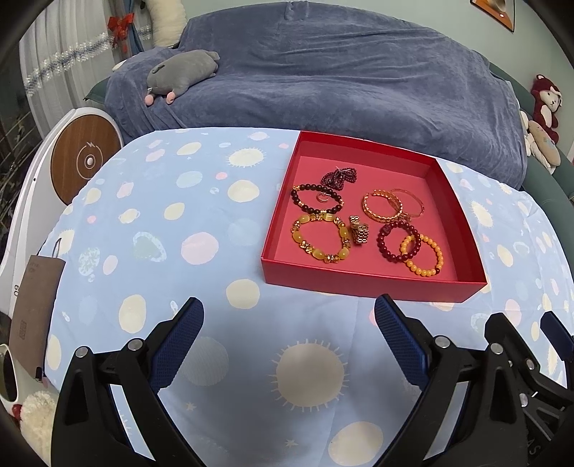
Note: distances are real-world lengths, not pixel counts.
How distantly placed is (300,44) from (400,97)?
58.9 cm

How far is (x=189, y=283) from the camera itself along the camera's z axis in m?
0.218

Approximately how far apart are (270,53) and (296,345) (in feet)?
4.294

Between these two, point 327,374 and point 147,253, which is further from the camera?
point 147,253

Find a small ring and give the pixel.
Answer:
[322,196]

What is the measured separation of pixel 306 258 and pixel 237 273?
0.076m

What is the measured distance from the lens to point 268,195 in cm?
30.3

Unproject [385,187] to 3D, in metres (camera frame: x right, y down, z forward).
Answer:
(0.155, -0.071, 0.317)

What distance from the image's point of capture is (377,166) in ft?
1.133

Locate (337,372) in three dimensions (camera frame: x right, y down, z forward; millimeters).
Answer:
(45, 124, 166)

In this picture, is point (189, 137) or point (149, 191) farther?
point (189, 137)

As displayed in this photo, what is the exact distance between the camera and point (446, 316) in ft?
0.620

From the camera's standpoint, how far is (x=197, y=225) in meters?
0.269

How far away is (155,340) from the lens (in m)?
0.065

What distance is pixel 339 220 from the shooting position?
10.46 inches

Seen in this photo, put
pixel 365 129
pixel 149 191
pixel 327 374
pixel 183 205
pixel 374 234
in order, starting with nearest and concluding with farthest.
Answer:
pixel 327 374 → pixel 374 234 → pixel 183 205 → pixel 149 191 → pixel 365 129

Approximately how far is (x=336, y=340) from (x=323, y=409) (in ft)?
0.222

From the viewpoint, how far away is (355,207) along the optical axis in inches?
11.37
